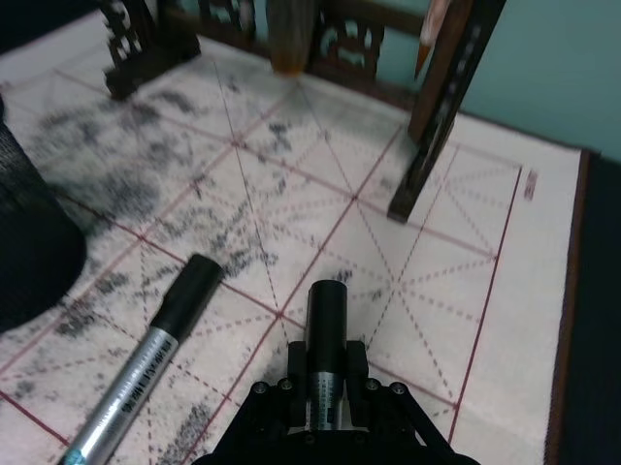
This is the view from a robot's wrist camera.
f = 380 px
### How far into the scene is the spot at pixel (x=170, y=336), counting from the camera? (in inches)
Close to 7.3 in.

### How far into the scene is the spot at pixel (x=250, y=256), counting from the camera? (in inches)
Close to 9.2 in.

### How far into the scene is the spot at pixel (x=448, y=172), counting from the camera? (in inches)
Close to 11.4 in.

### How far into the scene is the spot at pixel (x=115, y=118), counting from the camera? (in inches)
Close to 12.1 in.

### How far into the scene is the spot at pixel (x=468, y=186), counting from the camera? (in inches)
Close to 11.1 in.

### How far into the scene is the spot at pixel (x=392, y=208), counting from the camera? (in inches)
Close to 10.0 in.

